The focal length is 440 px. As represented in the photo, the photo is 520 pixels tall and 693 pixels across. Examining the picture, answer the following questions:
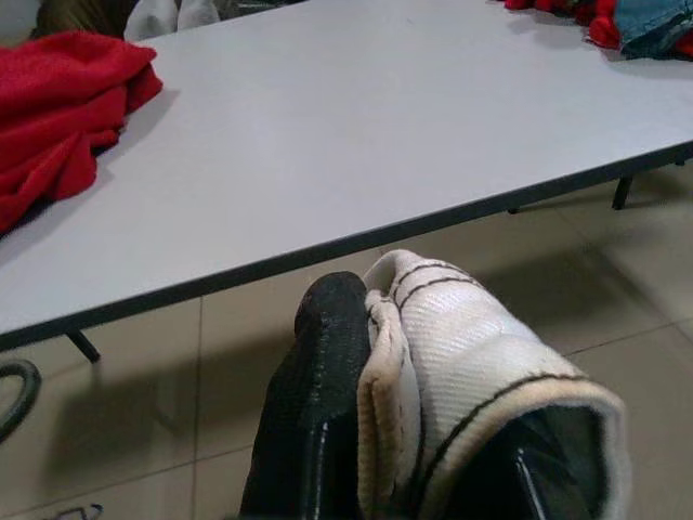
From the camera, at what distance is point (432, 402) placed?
0.061m

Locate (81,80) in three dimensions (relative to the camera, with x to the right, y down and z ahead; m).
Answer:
(-0.257, -0.172, 0.413)

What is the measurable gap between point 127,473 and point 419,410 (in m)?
1.054

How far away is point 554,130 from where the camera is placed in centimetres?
33.4

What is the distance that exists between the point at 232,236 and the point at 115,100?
266 mm

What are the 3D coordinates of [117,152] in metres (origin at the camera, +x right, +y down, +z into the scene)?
(-0.241, -0.112, 0.448)

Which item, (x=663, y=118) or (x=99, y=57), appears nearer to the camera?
(x=663, y=118)

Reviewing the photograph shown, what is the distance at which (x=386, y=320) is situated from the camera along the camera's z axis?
0.238 ft

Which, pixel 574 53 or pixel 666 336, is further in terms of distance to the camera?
pixel 666 336

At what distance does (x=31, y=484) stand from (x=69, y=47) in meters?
0.898

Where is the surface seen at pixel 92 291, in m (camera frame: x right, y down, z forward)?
(-0.174, 0.021, 0.292)

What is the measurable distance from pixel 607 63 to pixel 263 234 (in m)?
0.348

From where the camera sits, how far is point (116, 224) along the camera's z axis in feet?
1.144

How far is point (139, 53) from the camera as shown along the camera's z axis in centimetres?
49.6

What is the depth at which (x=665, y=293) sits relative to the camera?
102.1cm

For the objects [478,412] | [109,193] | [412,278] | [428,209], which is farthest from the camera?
[109,193]

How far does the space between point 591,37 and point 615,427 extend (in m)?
0.499

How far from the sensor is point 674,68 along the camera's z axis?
1.206 ft

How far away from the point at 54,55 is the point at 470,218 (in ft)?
1.599

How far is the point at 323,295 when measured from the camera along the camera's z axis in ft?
0.268

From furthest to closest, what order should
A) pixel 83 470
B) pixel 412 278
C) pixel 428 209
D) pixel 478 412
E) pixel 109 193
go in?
pixel 83 470, pixel 109 193, pixel 428 209, pixel 412 278, pixel 478 412

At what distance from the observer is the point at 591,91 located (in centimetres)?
36.7
